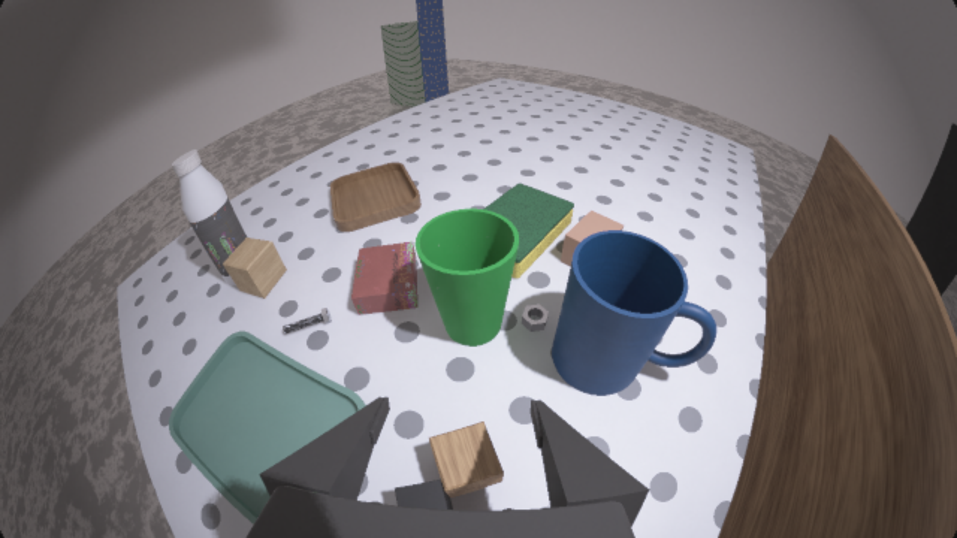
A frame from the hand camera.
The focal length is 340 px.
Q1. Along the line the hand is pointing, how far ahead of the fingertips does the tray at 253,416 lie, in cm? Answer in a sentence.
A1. The forward offset of the tray at 253,416 from the gripper's fingertips along the tool axis is 4.9 cm.

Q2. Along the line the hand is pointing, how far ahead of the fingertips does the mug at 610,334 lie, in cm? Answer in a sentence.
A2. The forward offset of the mug at 610,334 from the gripper's fingertips along the tool axis is 3.6 cm.

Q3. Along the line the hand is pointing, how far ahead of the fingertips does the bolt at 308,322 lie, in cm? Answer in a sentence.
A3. The forward offset of the bolt at 308,322 from the gripper's fingertips along the tool axis is 12.4 cm.

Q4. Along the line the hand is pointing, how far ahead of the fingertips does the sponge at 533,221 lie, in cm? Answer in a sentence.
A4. The forward offset of the sponge at 533,221 from the gripper's fingertips along the tool axis is 20.3 cm.

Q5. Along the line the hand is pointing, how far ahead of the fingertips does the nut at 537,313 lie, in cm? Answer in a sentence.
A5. The forward offset of the nut at 537,313 from the gripper's fingertips along the tool axis is 13.4 cm.

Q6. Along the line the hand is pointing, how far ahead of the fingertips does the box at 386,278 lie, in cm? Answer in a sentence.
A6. The forward offset of the box at 386,278 from the gripper's fingertips along the tool axis is 14.6 cm.

